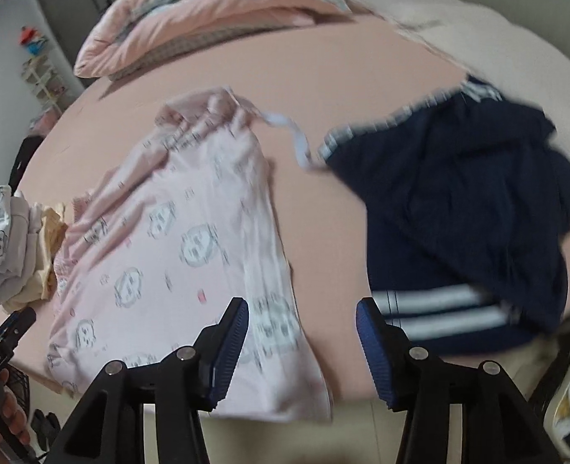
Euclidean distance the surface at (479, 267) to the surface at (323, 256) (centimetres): 12.5
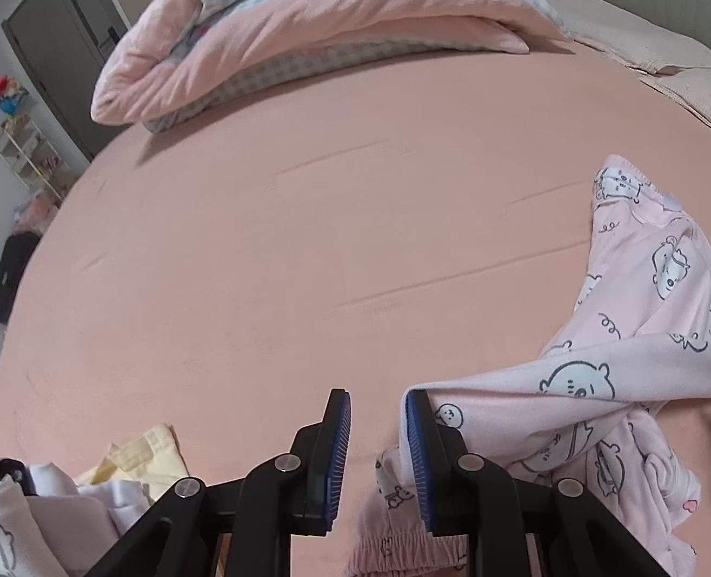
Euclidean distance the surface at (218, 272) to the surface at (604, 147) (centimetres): 42.3
